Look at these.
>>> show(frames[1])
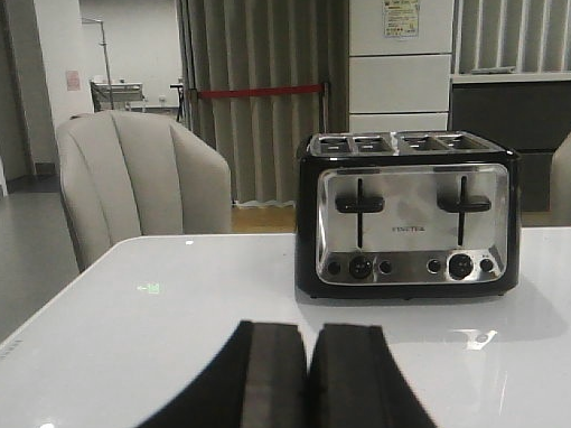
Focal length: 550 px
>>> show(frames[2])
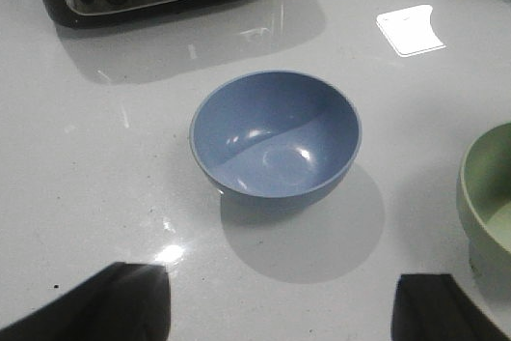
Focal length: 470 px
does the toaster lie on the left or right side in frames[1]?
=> right
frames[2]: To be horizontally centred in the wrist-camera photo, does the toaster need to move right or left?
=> right
